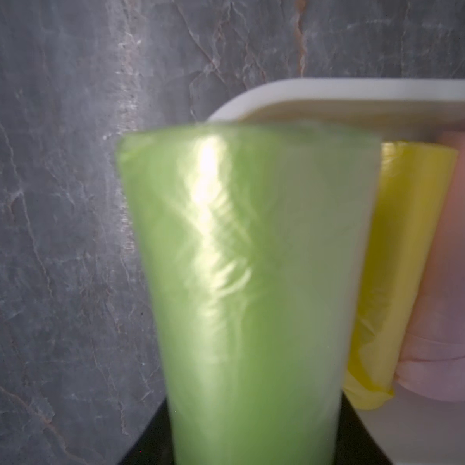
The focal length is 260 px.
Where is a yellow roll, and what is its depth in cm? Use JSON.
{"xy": [416, 165], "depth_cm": 9.9}
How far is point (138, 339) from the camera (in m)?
0.192
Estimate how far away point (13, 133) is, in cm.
15.3
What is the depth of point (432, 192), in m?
0.103
